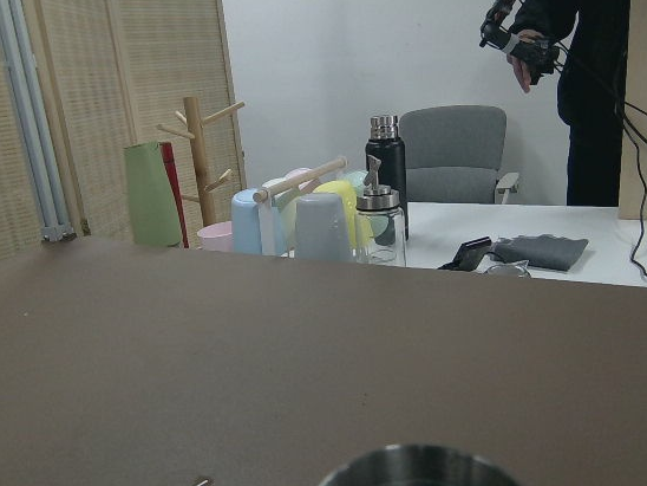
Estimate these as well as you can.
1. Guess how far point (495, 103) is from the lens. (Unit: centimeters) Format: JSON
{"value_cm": 229}
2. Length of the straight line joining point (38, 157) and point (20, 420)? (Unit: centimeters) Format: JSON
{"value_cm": 51}
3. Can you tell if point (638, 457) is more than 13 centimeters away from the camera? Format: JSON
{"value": true}
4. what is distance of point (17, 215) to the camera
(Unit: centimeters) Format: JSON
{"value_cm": 130}
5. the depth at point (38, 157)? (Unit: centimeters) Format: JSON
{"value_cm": 77}
